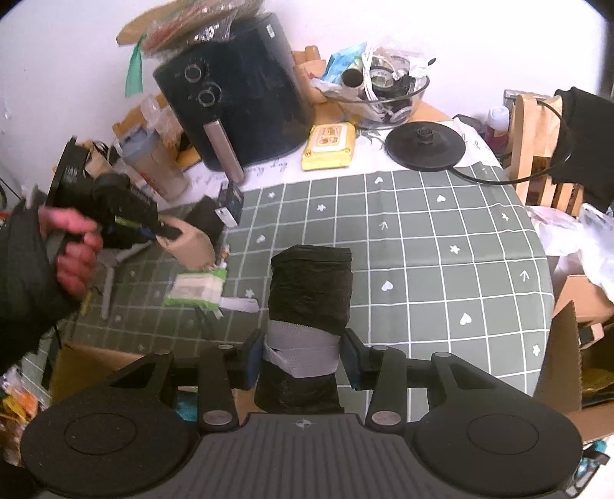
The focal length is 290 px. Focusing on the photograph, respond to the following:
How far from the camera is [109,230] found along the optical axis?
254 mm

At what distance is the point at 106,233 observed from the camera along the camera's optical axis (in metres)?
0.253

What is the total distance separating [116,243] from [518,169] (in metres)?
0.596

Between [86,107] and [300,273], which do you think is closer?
[300,273]

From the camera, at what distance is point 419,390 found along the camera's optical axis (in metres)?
0.277

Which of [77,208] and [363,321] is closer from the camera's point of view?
[77,208]

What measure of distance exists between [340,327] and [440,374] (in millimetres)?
56

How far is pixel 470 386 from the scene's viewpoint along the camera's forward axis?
2.80 inches

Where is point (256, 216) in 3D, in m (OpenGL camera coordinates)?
(-0.083, 0.088, -0.494)

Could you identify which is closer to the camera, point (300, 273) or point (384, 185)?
point (300, 273)

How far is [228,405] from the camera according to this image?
0.200ft

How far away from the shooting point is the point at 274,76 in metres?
0.431

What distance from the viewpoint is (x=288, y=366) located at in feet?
0.387

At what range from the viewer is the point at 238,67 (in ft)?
1.276

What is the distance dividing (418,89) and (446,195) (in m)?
0.213

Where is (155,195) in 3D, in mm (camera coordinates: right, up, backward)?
(-383, 187, -663)

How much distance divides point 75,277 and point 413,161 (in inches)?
19.84

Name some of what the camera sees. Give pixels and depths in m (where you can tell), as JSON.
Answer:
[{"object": "black air fryer", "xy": [238, 104], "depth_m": 0.444}, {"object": "cardboard box", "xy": [88, 369], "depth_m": 0.270}, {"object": "yellow wipes pack", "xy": [330, 146], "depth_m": 0.482}, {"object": "grey band", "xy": [303, 349]}, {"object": "black roll", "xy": [311, 292], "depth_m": 0.133}]
